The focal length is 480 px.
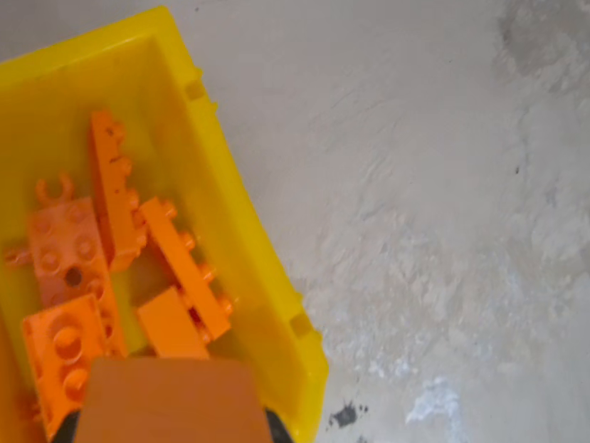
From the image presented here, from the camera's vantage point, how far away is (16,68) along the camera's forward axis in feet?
0.481

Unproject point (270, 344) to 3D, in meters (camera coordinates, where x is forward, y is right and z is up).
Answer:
(0.197, -0.012, -0.044)

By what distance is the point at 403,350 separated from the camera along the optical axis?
0.287m

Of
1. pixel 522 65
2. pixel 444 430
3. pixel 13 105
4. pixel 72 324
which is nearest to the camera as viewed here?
pixel 13 105

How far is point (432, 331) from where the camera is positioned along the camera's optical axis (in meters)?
0.295

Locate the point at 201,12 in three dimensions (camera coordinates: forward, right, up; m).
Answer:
(0.258, -0.053, 0.111)

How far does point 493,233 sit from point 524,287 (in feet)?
0.106

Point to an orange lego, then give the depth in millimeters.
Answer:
[169, 441], 72 millimeters

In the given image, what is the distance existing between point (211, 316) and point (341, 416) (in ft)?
0.319

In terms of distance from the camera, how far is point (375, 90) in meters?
0.297

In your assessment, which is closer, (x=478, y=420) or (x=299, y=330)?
(x=299, y=330)

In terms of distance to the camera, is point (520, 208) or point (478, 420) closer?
point (478, 420)

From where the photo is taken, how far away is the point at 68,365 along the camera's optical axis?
0.187 m

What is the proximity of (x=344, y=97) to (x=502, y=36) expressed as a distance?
0.119 metres

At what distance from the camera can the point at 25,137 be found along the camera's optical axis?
0.196m

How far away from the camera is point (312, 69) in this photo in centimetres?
28.2

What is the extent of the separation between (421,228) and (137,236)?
0.556 ft

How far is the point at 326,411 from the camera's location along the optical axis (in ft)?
0.877
